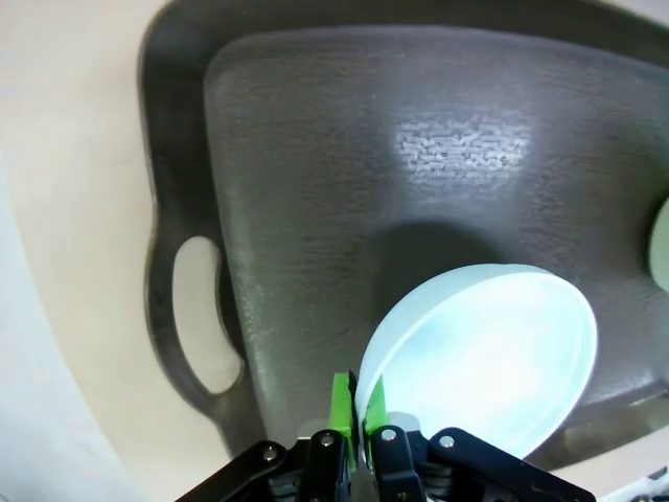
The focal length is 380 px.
Operator: checking depth order, the spot at 405,81 or the spot at 266,383 nearer the camera?
Robot: the spot at 405,81
Operator: checking depth order, the spot at 231,62 or the spot at 268,351 nearer the camera?
Robot: the spot at 231,62
Operator: checking depth order, the spot at 374,395 or the spot at 405,271 nearer the camera?
Robot: the spot at 374,395
Operator: How far away from the viewer does the spot at 513,253 sit? [centimeters]
Robot: 17.6 cm
